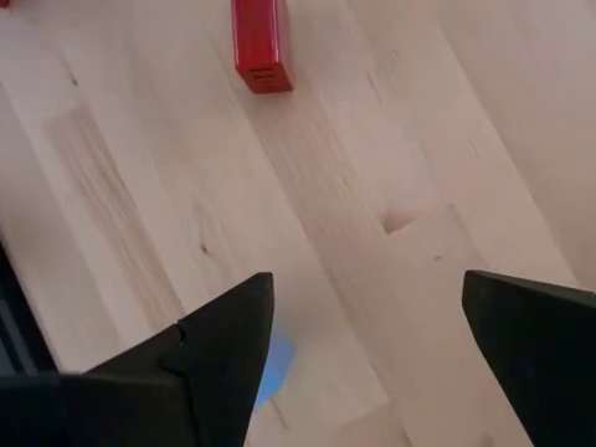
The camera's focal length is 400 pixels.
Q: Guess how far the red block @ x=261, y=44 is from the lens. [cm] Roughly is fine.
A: It's about 23 cm away.
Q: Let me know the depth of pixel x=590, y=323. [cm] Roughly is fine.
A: Pixel x=590, y=323 sits about 6 cm away.
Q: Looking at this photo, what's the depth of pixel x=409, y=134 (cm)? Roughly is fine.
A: Around 26 cm.
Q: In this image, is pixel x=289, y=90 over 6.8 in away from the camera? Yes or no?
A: Yes.
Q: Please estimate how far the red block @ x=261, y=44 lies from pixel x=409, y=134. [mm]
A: roughly 107 mm
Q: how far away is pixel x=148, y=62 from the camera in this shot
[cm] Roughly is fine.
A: It's 28 cm away.
